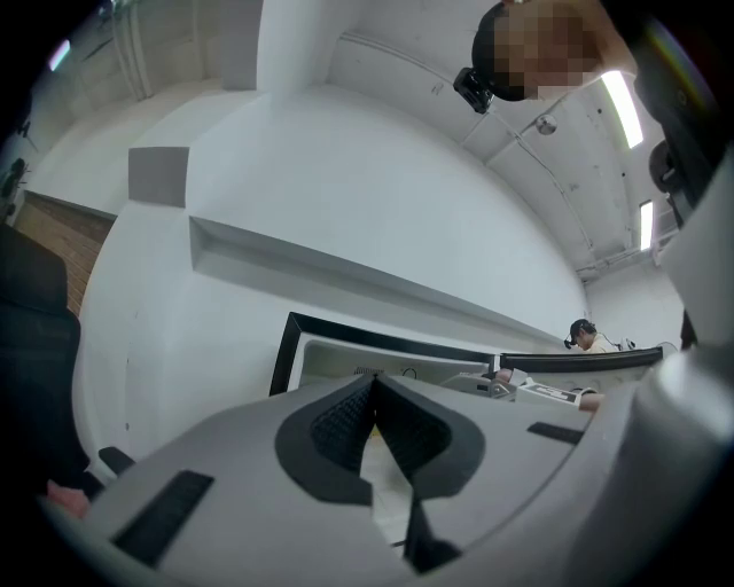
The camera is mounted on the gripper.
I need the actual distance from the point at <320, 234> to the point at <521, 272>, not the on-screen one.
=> About 137.8 centimeters, straight-line.
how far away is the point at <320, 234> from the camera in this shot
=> Maybe 56.4 centimeters.
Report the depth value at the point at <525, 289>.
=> Looks like 101.2 centimeters.
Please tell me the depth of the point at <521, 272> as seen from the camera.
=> 103.7 centimeters, roughly.
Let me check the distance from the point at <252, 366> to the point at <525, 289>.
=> Somewhere around 166.2 centimeters.
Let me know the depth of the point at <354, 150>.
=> Somewhere near 72.9 centimeters.
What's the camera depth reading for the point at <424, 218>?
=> It's 76.6 centimeters away.
